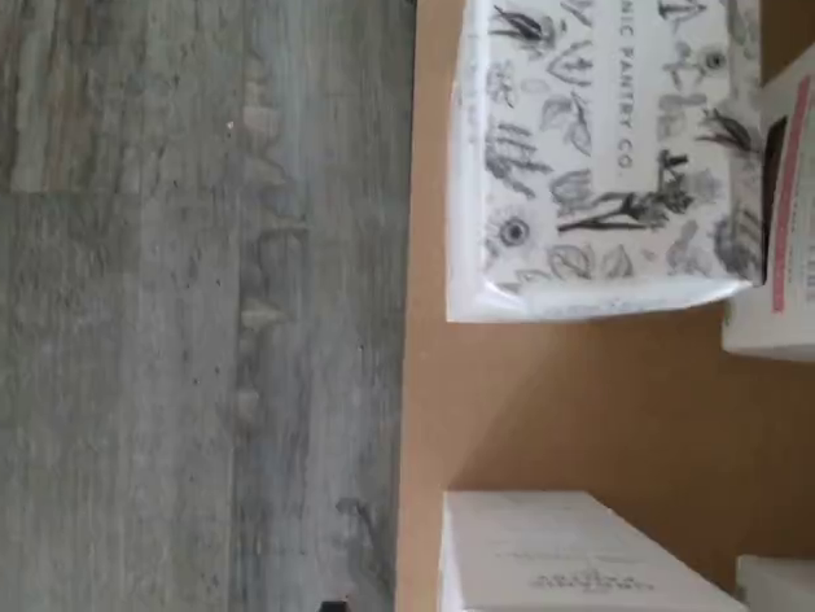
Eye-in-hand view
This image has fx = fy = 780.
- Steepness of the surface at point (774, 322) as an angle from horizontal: 88°
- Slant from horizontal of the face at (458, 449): 3°
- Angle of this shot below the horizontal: 86°
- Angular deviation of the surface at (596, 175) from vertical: 80°
